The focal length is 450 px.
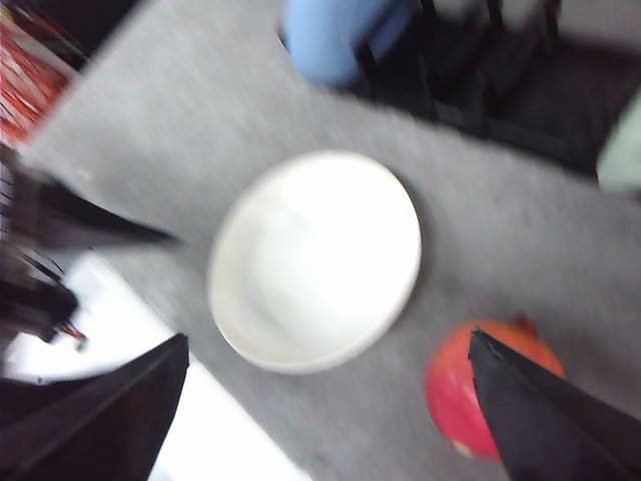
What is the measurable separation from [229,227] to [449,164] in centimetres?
21.6

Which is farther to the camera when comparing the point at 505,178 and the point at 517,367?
the point at 505,178

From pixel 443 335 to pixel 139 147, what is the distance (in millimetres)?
481

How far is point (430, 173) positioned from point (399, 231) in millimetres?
67

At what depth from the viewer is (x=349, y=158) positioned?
0.431 m

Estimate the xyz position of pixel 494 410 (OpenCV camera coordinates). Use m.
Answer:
(0.039, 0.041, 0.109)

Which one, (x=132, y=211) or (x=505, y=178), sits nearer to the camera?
(x=505, y=178)

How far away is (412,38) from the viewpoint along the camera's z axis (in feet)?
1.527

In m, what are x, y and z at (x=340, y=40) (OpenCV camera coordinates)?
(0.009, -0.167, 0.383)

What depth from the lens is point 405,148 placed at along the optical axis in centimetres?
43.1

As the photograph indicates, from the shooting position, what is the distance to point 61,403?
0.277 feet

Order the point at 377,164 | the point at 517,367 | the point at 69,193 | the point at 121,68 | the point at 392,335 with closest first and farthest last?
1. the point at 517,367
2. the point at 69,193
3. the point at 392,335
4. the point at 377,164
5. the point at 121,68

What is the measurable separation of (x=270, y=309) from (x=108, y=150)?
1.305ft

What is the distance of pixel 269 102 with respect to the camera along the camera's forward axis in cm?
54.3

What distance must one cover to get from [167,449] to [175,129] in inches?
15.30

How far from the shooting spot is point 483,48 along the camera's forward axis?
1.391 feet

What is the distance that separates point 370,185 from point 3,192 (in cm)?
27.1

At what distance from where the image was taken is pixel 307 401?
14.41 inches

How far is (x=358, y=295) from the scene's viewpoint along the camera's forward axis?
14.89 inches

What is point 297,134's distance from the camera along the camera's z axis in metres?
0.501

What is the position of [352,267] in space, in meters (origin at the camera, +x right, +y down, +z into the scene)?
(0.020, 0.024, 0.394)

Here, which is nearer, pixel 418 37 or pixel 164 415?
pixel 164 415

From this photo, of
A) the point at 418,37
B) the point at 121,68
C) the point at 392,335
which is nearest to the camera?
the point at 392,335
